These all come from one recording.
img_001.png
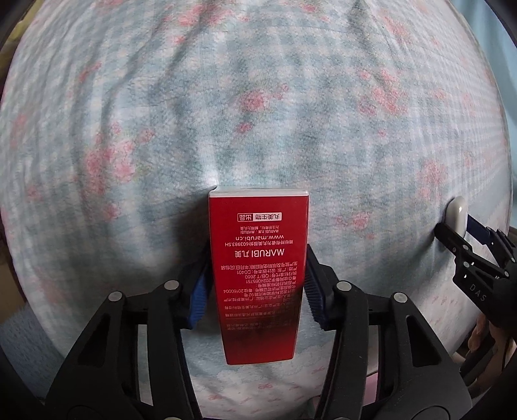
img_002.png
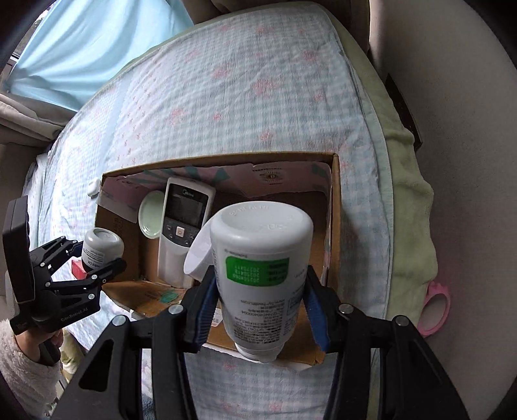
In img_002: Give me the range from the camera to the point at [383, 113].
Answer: 22.3 cm
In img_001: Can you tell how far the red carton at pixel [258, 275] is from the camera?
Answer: 8.1 cm
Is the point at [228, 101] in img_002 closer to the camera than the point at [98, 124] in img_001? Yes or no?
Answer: No
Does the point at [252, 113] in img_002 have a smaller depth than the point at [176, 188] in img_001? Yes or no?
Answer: No
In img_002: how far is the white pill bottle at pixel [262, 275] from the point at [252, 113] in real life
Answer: 26.6 cm
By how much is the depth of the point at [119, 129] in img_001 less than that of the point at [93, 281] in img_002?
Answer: 4.9 cm
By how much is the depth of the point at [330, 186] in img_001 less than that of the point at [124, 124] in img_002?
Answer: 25.5 cm
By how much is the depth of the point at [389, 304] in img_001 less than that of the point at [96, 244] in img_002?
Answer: 10.5 cm
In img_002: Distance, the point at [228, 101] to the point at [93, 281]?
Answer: 31.9 cm
